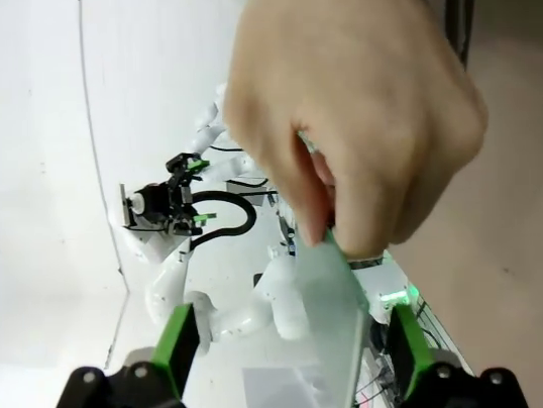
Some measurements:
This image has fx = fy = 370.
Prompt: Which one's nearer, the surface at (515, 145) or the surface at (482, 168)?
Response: The surface at (515, 145).

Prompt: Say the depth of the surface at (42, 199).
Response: 3.06 m.

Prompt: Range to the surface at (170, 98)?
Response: 2.92 m.

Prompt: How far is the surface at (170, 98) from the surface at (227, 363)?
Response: 2.29 m.

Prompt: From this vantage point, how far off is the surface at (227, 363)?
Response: 2.83 m.

